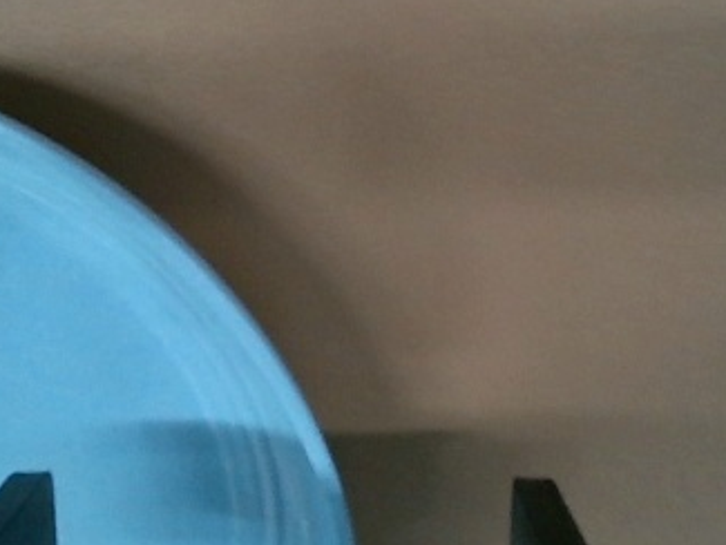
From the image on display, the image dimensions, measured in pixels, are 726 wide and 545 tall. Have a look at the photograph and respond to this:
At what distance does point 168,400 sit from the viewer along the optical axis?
0.543ft

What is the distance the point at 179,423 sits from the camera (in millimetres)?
167

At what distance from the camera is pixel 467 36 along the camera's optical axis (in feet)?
0.466

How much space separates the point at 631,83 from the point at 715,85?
0.014m

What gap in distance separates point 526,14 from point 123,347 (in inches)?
3.69

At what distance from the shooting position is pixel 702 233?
0.502ft

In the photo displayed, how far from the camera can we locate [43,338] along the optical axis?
0.536 ft

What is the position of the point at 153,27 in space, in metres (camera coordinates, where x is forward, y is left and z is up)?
(0.145, 0.036, 0.042)

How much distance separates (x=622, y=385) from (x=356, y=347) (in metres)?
0.051

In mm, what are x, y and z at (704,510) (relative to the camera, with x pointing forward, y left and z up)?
(176, -67, -47)

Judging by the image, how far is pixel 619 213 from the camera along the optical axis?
0.501ft

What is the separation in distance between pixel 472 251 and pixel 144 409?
0.227ft

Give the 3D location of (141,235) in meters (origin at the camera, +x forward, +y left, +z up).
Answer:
(0.149, 0.038, 0.006)

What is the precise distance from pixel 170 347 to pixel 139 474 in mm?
30

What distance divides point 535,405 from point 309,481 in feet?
0.149

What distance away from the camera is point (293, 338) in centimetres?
16.6

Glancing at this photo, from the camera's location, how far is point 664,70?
0.142 metres

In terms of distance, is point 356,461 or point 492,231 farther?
point 356,461

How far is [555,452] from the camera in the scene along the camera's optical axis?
173 millimetres

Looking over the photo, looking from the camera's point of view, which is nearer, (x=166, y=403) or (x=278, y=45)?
(x=278, y=45)
